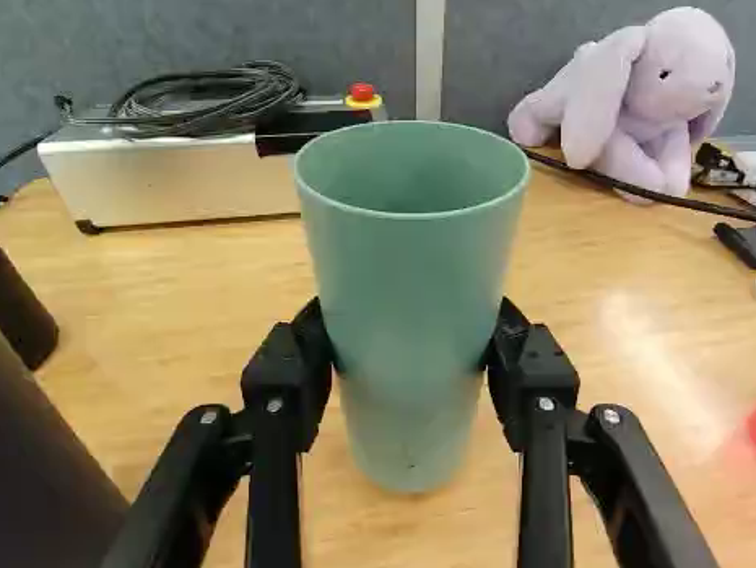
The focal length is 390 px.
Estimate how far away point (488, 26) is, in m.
0.580
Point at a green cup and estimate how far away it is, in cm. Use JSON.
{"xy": [407, 282], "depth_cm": 11.3}
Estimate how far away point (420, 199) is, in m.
0.167
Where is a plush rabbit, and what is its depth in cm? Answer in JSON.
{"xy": [638, 95], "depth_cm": 43.8}
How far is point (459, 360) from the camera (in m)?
0.142
